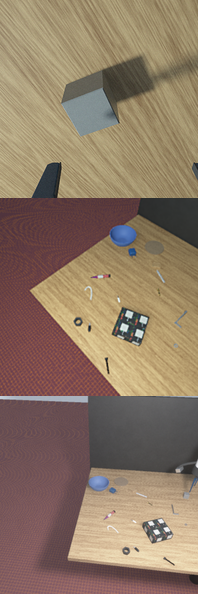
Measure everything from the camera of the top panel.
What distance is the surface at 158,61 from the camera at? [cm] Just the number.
16.8
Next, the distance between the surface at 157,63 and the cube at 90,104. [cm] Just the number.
5.9
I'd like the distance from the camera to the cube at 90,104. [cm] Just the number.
15.0
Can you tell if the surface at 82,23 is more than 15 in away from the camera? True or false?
False.
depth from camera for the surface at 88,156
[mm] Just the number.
212
